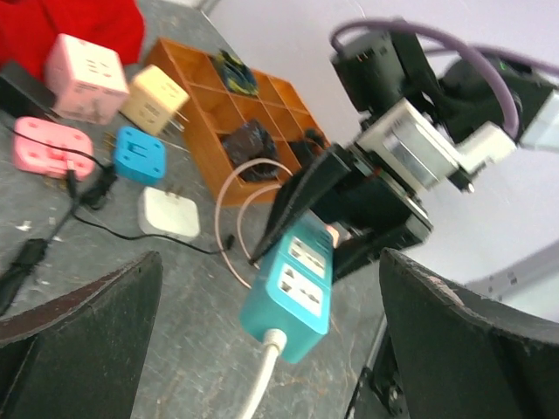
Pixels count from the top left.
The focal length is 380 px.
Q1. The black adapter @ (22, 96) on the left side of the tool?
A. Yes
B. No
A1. A.

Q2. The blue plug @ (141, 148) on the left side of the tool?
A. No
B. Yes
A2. B.

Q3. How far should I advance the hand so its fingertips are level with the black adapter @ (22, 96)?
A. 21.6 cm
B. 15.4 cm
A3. A.

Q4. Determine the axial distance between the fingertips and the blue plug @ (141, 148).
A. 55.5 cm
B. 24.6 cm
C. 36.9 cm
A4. B.

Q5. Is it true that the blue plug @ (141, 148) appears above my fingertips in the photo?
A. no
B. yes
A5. B.

